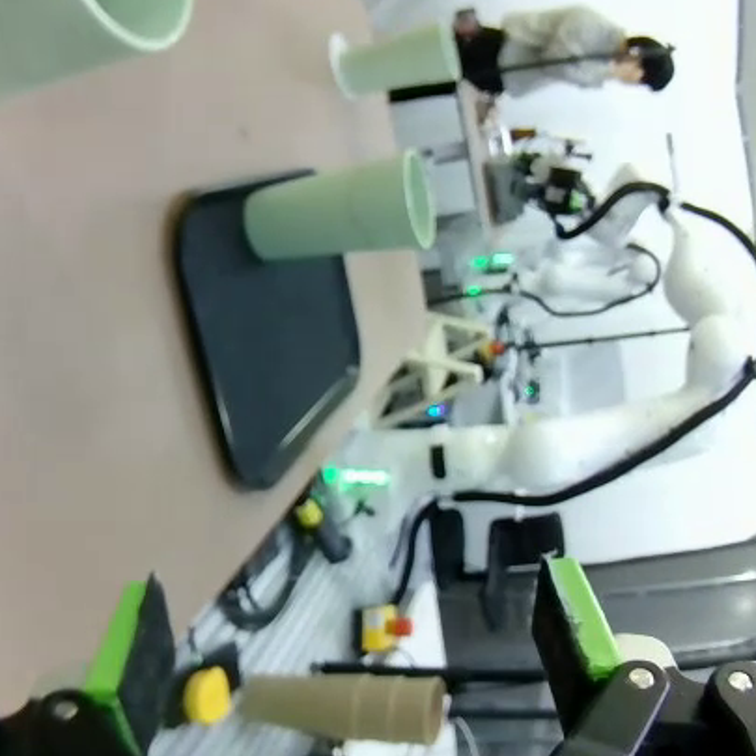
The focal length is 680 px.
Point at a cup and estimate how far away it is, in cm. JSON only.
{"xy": [376, 206], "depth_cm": 55.8}
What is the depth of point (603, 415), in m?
0.985
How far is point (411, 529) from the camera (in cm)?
114.7
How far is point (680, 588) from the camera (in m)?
3.696
